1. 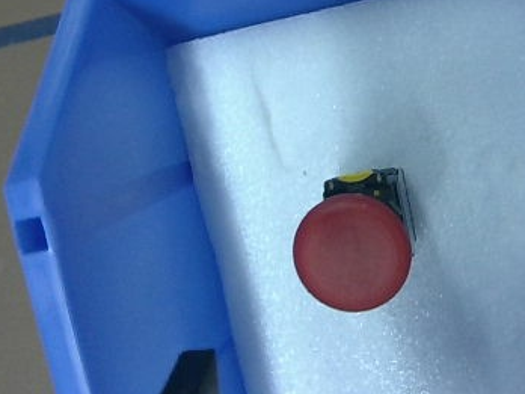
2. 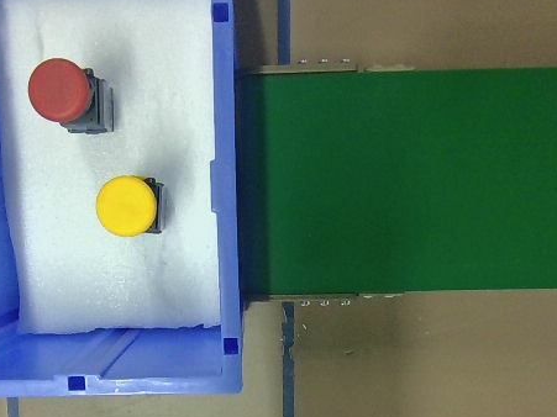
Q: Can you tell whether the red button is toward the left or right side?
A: Left.
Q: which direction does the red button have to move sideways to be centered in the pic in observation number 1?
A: Left.
